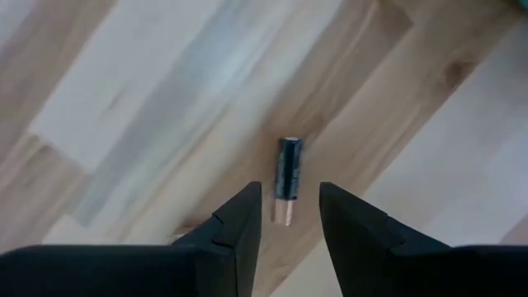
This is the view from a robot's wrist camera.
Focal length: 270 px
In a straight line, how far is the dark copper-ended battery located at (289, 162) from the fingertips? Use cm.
around 4.2 centimeters
